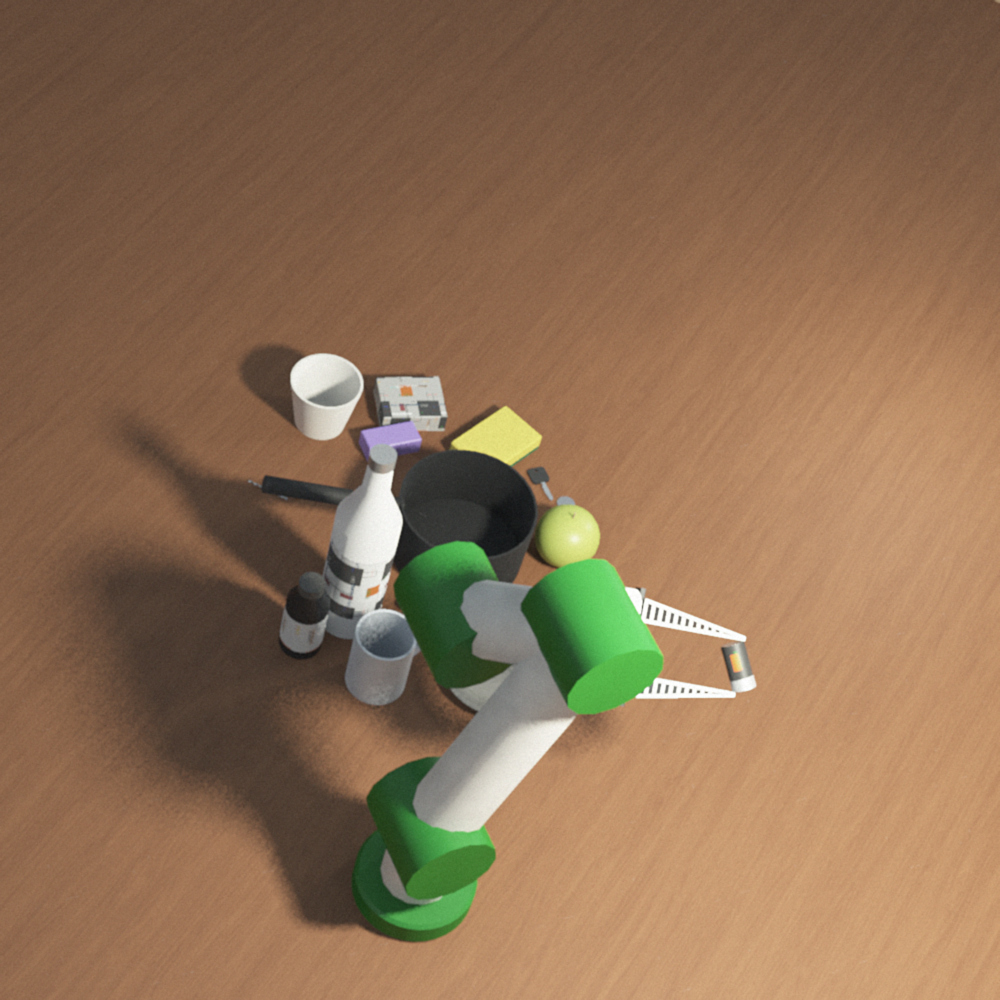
Please report the distance between the lens and pixel (519, 335). Answer in cm. About 307 centimetres
Can you tell how far the sponge at (500, 437) is from the camera (cm)? About 292 centimetres
Need to know the nearer one: pixel (109, 976) or the block at (392, 436). Pixel (109, 976)
